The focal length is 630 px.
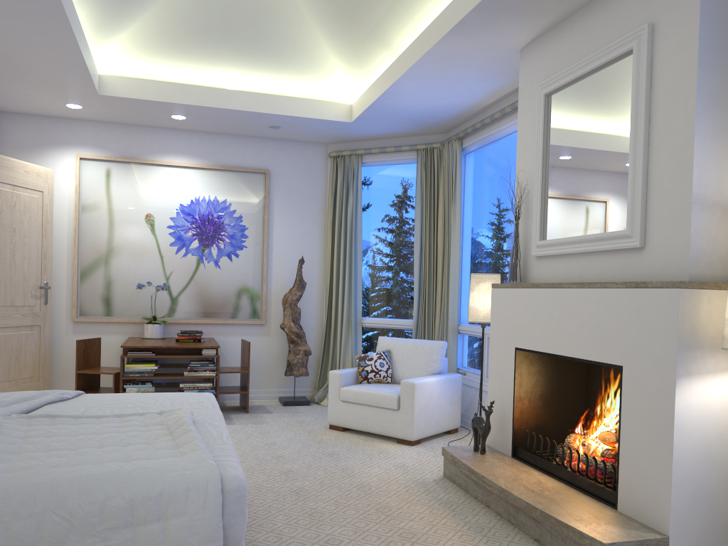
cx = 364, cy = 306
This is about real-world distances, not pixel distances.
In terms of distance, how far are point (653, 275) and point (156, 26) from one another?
3889 mm

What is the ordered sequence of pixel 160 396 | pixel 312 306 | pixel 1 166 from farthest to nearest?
1. pixel 312 306
2. pixel 1 166
3. pixel 160 396

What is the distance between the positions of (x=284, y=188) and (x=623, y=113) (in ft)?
12.4

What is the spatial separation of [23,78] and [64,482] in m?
3.80

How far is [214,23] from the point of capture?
4.65m

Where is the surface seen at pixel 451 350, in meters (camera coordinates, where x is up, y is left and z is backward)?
(-0.36, -0.74, -5.30)

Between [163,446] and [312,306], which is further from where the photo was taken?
[312,306]

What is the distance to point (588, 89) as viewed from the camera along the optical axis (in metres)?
3.04

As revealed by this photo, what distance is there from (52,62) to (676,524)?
4382mm

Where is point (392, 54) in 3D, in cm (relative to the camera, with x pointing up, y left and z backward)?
(180, -20, -450)

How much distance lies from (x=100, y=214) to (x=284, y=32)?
2.27 meters

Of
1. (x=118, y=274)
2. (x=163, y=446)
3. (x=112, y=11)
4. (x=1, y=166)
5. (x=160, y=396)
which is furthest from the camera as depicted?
(x=118, y=274)

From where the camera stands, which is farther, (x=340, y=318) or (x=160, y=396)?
(x=340, y=318)

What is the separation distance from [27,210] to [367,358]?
297cm

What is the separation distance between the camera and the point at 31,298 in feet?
16.8

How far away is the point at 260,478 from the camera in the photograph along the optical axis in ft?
11.6

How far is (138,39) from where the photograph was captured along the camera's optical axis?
4.68m

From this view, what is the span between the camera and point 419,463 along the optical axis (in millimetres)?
3927

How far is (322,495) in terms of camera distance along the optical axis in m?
3.27

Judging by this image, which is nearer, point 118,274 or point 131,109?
point 131,109

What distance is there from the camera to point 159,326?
18.2 feet

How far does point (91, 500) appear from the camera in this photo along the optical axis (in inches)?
66.9

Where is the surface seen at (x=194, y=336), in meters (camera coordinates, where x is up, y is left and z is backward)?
(-0.25, 1.42, -5.28)
